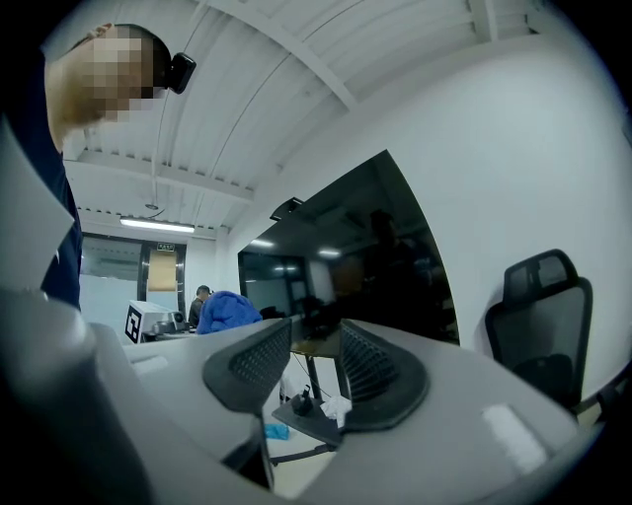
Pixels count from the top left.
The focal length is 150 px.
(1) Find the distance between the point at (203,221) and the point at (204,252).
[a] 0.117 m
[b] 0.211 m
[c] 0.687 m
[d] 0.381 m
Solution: c
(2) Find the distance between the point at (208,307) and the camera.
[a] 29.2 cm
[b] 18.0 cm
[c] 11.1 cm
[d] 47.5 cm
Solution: b
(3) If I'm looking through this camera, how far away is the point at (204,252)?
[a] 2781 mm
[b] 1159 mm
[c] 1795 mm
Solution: a
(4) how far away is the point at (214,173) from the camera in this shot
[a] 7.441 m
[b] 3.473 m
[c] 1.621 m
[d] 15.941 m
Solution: c
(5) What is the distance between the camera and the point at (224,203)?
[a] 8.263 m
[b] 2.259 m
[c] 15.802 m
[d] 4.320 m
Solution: b
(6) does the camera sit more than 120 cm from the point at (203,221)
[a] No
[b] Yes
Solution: b
